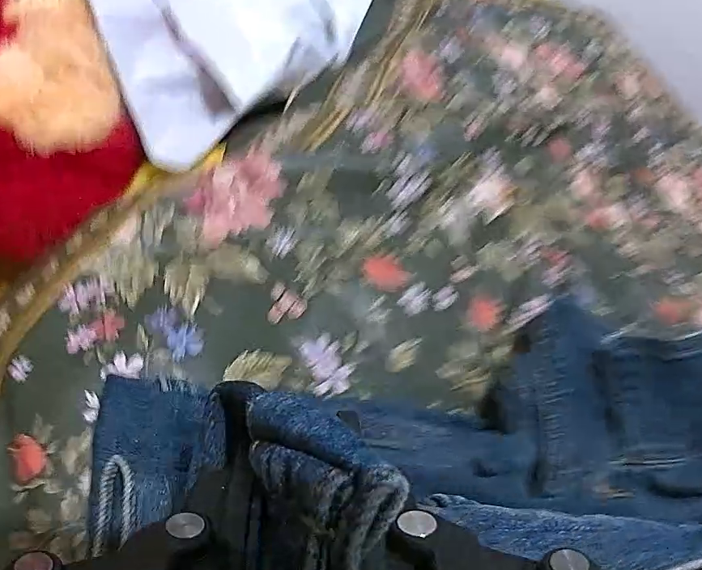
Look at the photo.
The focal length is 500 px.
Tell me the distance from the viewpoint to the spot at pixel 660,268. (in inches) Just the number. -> 13.4
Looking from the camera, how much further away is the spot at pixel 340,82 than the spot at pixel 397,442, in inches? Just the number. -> 6.9
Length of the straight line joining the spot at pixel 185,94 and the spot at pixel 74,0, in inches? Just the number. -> 4.5
